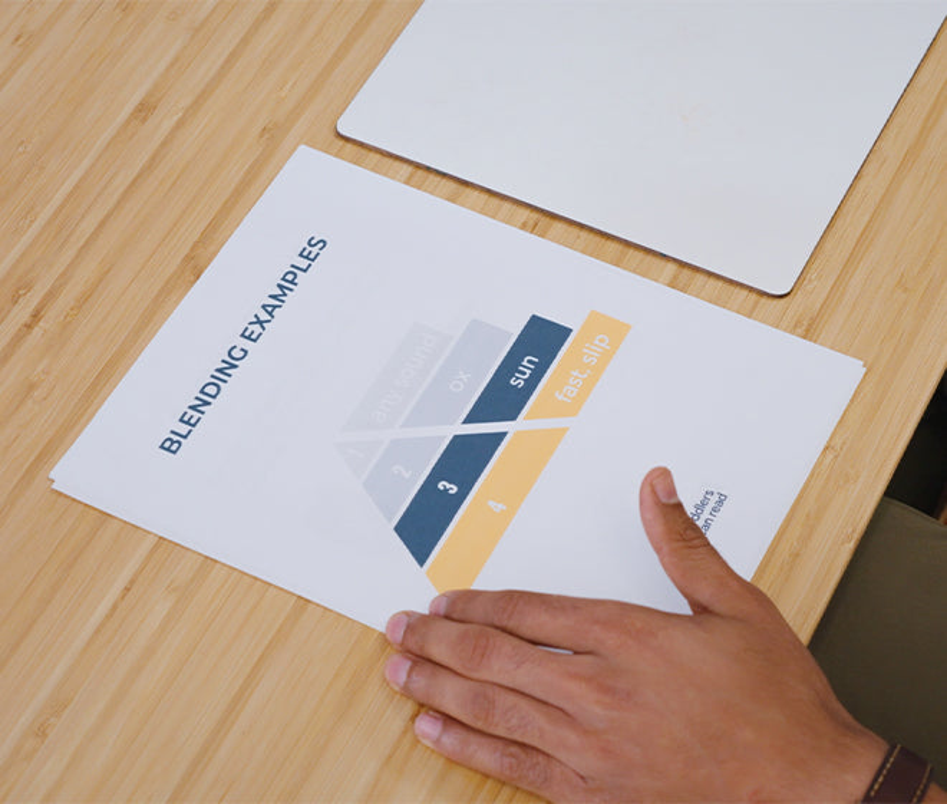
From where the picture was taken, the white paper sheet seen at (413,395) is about 0.741 metres away.
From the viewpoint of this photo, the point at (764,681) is 0.671 metres away.
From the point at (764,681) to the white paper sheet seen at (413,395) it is 0.193 metres.
